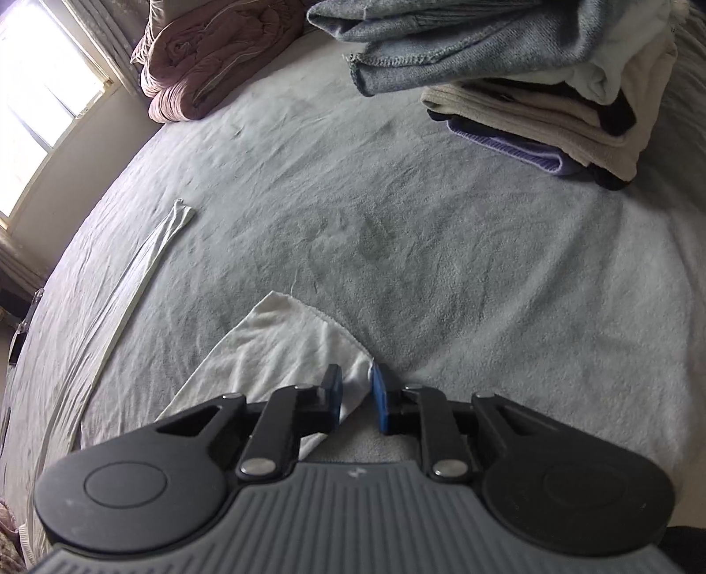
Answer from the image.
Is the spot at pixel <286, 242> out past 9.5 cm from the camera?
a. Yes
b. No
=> a
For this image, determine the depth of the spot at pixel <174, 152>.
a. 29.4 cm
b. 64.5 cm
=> b
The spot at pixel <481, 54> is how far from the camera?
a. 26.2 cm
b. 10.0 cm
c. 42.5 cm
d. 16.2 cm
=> b
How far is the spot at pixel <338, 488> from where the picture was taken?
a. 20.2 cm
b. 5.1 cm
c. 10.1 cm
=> b
